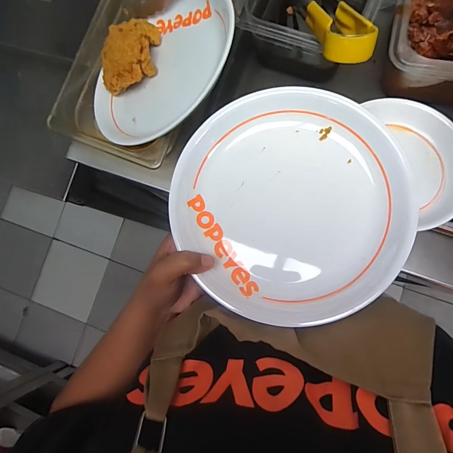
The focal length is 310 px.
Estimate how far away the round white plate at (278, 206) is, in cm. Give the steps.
Edge pixels: (169, 206), (417, 206)
Actual size: about 24.3 cm
Apparent size = 417 - 169 = 248 px
Distance from the camera = focal length * actual size / apparent size = 310 * 24.3 / 248 = 30.4 cm
